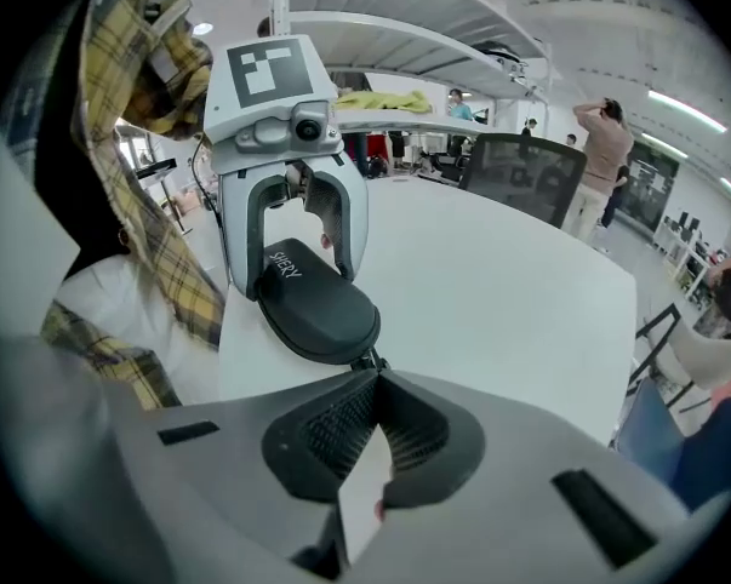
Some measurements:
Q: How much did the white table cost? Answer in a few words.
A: Can't tell from the photo.
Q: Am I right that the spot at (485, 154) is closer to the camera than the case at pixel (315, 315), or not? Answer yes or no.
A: No.
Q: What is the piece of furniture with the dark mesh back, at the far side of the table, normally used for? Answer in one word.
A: Sitting
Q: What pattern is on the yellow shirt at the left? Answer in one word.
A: Plaid
